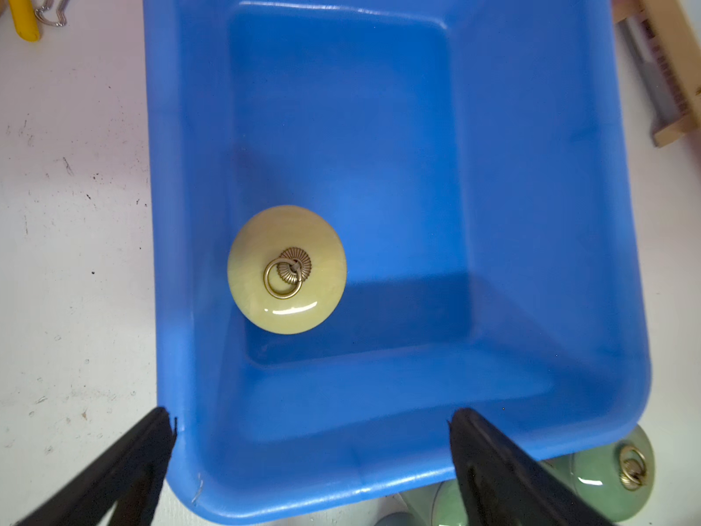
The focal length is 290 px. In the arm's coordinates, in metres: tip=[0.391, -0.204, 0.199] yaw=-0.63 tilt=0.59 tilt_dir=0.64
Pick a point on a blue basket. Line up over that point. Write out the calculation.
Blue basket: pixel (427, 119)
Spot straight below the gripper: (273, 336)
Error right in the picture ≈ 0.161 m
Error up in the picture ≈ 0.207 m
Picture right, in the arm's axes = (cos(yaw), sin(yaw)) = (cos(-0.63), sin(-0.63)) = (0.808, -0.589)
Picture up, in the arm's axes = (-sin(yaw), cos(yaw)) = (0.589, 0.808)
Move = error right × picture right + error up × picture up = 0.161 × (0.808, -0.589) + 0.207 × (0.589, 0.808) = (0.252, 0.072) m
Target = tip + move = (0.391, -0.204) + (0.252, 0.072) = (0.643, -0.132) m
Length of the move = √(0.252² + 0.072²) = 0.262 m
Lined up to begin with (within 0.02 m)? 0.262 ≥ 0.02, so no
